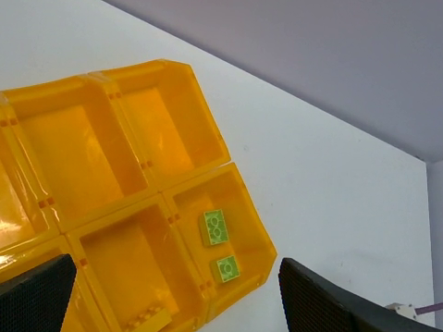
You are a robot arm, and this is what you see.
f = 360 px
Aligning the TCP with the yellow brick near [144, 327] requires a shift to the left.
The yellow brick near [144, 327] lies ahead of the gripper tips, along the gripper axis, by 9 centimetres.
